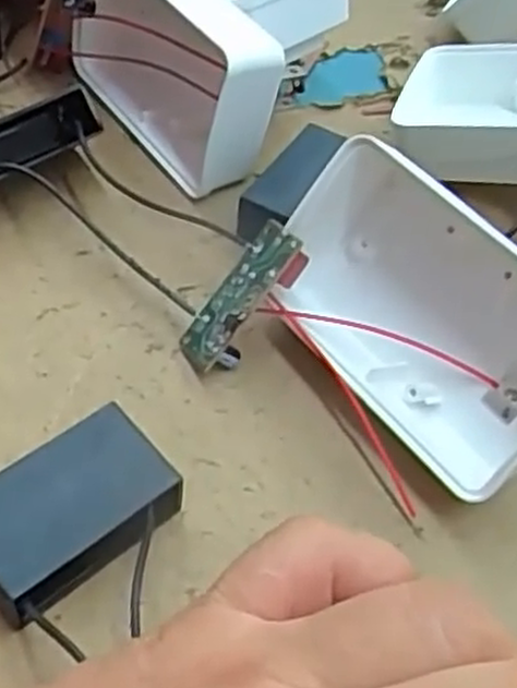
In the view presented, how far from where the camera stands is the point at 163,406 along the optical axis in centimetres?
23.3

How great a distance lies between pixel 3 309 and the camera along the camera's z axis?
0.815 ft

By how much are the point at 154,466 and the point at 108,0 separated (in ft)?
0.534

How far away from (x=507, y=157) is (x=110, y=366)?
0.479ft

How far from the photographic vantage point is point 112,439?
0.205 m

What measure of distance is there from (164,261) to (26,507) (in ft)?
0.329

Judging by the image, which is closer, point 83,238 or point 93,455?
point 93,455

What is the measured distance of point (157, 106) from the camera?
0.301 metres

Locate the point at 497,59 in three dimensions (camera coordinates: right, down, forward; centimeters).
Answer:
(8.8, -10.5, 30.7)

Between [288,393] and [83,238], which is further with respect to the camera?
[83,238]

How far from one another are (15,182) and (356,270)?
0.117 metres

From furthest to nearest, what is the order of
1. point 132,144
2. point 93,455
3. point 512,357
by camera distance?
1. point 132,144
2. point 512,357
3. point 93,455

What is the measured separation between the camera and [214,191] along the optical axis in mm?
285

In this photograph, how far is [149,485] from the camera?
0.199 m

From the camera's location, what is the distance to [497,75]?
1.011ft

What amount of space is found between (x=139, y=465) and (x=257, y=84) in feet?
0.415

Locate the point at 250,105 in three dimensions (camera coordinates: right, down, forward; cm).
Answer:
(-0.3, -7.6, 26.4)

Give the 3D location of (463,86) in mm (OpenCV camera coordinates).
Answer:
(76, -96, 312)

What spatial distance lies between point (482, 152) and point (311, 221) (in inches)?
2.94

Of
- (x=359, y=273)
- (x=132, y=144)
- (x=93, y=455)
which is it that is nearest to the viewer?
(x=93, y=455)

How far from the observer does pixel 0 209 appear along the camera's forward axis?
273 mm

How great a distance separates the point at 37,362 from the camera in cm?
23.8

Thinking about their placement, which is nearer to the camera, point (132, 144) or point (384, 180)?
point (384, 180)
